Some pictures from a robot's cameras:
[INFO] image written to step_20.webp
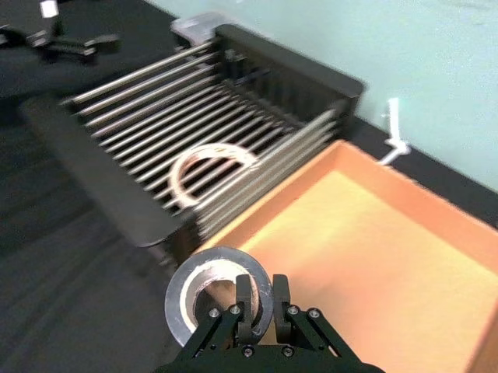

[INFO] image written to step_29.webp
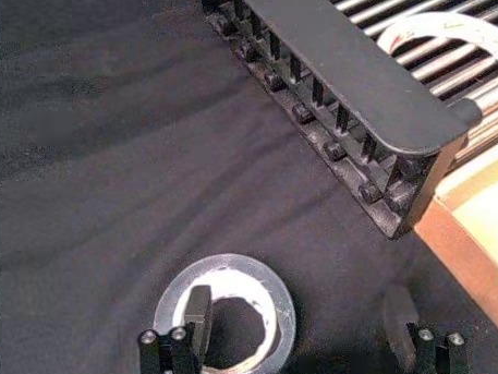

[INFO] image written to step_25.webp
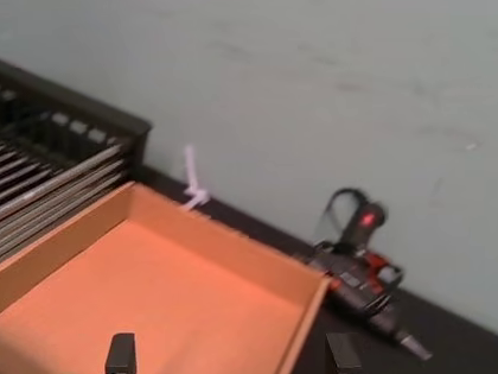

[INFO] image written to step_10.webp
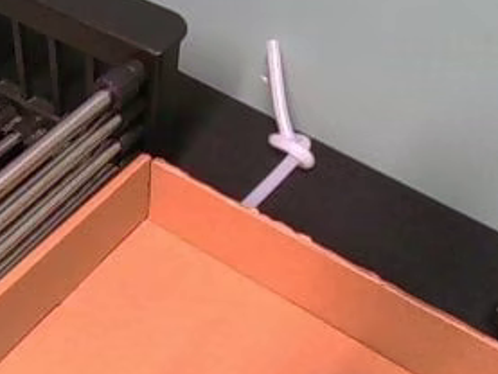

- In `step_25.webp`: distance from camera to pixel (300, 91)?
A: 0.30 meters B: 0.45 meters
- B
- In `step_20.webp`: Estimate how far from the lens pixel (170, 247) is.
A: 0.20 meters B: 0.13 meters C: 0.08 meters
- A
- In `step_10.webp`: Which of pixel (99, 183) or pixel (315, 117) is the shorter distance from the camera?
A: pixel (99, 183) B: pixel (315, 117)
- A
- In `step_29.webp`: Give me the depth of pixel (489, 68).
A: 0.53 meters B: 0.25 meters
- B
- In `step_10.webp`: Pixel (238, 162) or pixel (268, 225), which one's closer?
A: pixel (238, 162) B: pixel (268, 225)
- B
